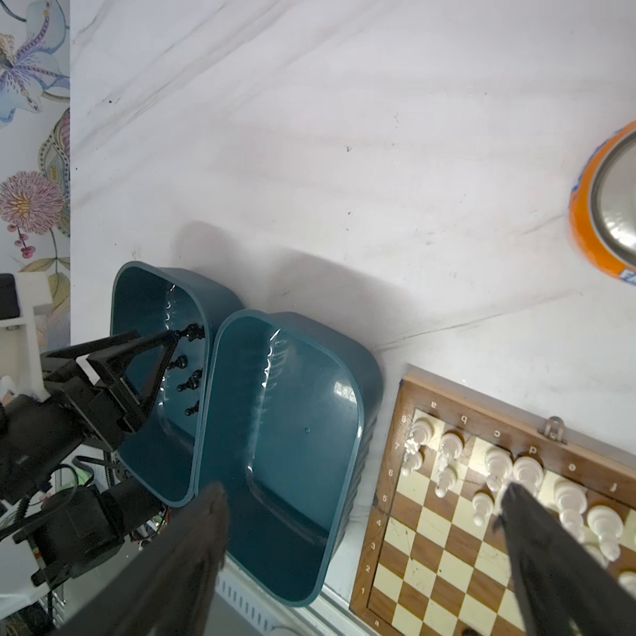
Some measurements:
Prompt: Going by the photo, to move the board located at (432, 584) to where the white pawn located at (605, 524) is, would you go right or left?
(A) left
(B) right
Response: B

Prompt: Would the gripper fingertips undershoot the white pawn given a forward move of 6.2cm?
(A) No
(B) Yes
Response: B

